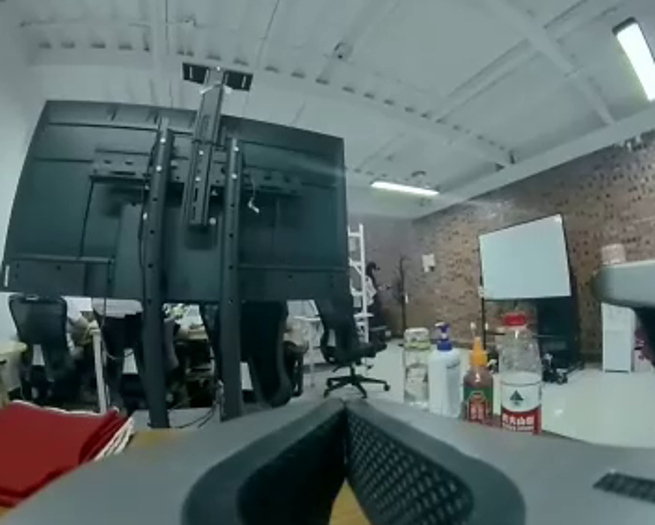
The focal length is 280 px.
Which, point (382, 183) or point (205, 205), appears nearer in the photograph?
point (205, 205)

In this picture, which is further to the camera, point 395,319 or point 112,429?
point 395,319

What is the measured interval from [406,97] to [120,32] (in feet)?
9.714

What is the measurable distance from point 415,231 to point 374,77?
13.431 feet

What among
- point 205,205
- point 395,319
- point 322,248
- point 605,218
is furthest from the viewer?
point 395,319

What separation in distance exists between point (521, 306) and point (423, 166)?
2879 millimetres

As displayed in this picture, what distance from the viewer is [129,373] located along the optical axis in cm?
175.5

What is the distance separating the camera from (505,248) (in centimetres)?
352.2

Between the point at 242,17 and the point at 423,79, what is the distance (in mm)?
1870

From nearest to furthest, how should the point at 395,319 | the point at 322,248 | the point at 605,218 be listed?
the point at 322,248 < the point at 605,218 < the point at 395,319

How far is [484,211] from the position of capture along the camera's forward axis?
4.563 m

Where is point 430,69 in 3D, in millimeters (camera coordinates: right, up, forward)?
(1033, 1969, 2412)

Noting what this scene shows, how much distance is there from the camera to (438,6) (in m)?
1.656

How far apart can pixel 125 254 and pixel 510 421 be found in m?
1.091

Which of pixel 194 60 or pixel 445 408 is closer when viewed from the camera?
pixel 445 408

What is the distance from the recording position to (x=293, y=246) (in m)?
1.077

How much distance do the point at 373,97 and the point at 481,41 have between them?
130.6 cm

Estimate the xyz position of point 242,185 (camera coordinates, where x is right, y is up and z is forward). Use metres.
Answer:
(-0.291, 0.263, 0.930)

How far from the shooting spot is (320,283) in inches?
42.40

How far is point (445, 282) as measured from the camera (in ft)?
17.172

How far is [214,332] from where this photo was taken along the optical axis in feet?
5.689

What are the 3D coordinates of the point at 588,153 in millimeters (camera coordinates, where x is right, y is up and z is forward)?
(3652, 1521, 2878)

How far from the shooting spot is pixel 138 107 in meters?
0.933
